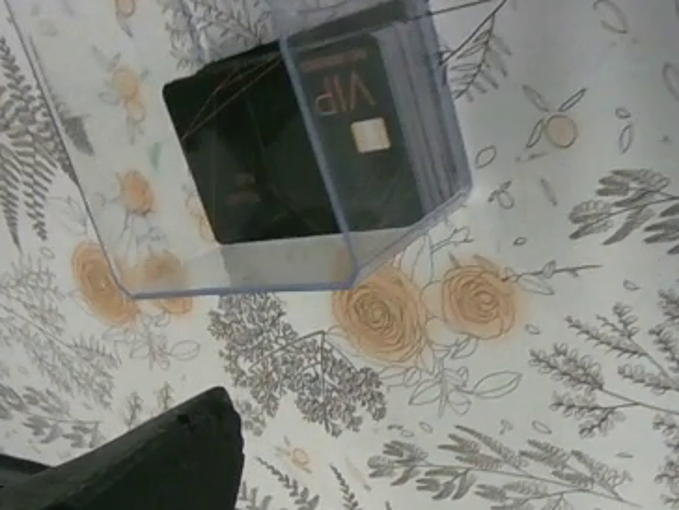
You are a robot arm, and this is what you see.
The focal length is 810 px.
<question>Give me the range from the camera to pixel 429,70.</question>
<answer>23.1 cm</answer>
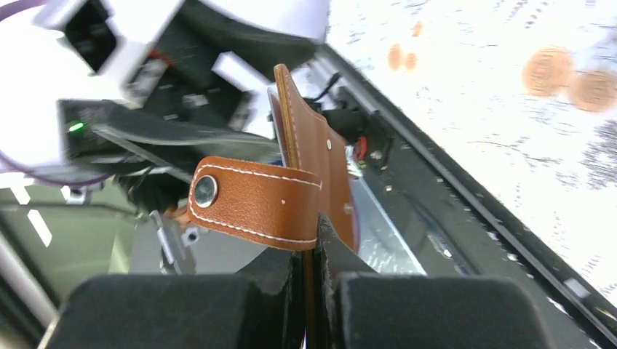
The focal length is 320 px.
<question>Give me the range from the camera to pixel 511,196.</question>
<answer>28.3 cm</answer>
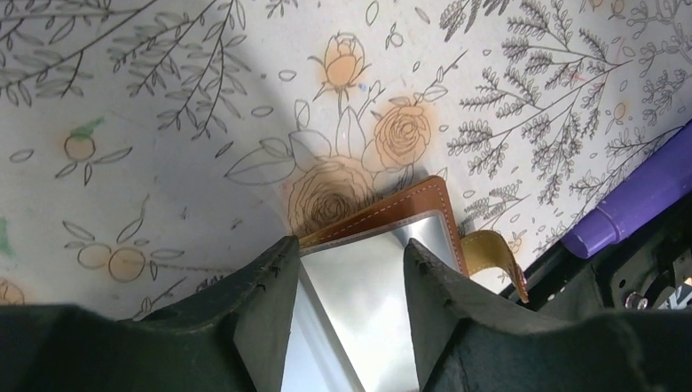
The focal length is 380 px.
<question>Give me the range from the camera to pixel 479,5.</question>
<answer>15.7 cm</answer>
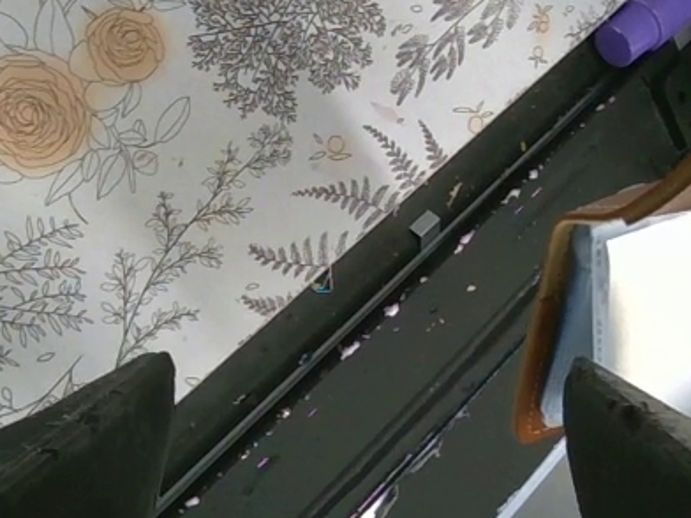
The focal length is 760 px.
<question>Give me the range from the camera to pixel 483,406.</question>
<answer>35.6 cm</answer>
